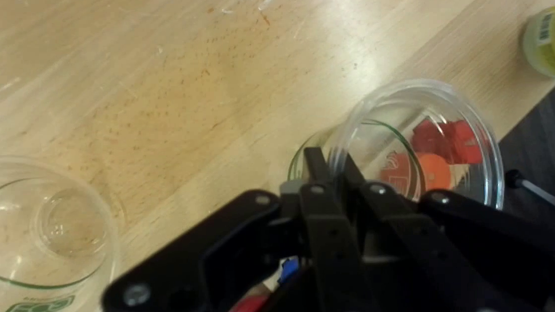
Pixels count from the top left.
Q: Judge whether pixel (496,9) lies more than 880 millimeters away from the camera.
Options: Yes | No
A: No
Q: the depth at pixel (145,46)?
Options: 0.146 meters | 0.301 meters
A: 0.301 meters
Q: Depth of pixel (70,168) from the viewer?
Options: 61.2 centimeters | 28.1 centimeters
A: 28.1 centimeters
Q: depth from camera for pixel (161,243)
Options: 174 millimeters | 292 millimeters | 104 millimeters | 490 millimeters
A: 292 millimeters
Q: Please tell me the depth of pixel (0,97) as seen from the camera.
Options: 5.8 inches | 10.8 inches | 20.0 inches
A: 10.8 inches
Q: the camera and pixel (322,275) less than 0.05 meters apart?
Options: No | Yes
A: No
